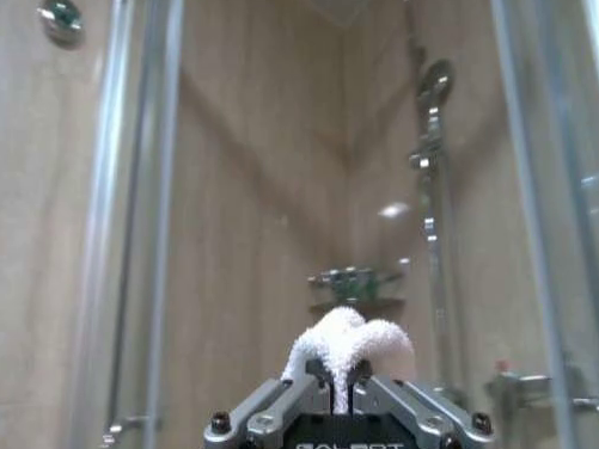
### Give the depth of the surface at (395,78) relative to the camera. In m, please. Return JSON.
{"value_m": 1.352}

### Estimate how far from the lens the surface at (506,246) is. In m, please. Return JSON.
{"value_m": 0.955}

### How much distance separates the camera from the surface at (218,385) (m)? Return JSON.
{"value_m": 1.027}

